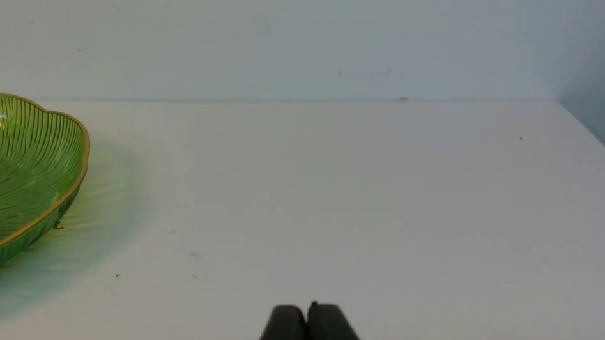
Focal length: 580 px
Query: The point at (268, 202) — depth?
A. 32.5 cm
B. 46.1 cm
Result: B
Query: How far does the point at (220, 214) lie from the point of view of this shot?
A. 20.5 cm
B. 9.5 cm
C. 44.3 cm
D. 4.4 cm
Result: C
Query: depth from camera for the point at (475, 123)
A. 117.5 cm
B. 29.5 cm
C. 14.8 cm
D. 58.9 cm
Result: D
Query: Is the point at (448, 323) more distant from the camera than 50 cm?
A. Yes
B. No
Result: B
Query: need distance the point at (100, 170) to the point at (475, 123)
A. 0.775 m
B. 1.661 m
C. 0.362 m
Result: C
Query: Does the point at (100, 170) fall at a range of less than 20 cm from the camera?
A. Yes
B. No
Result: B
